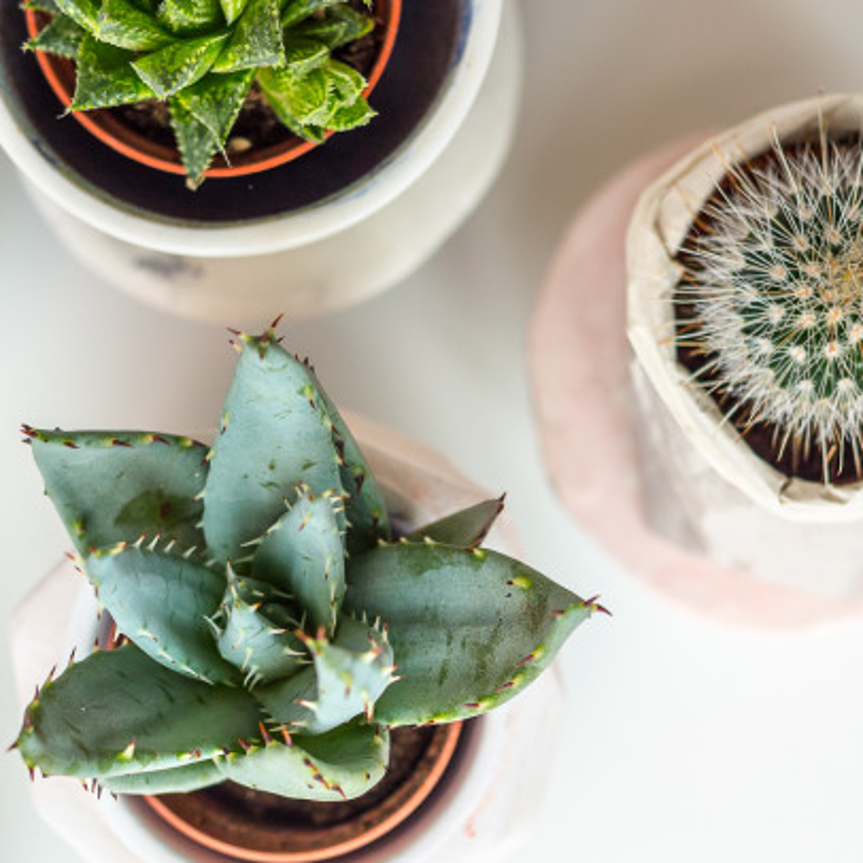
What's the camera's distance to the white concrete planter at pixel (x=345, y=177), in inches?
Roughly 14.9 in.
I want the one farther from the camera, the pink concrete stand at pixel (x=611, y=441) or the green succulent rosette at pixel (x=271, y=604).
Looks like the pink concrete stand.
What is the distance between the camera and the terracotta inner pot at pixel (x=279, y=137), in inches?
About 15.2 in.
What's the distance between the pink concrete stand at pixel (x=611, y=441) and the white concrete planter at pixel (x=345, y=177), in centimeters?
Roughly 8.0 cm in a straight line.
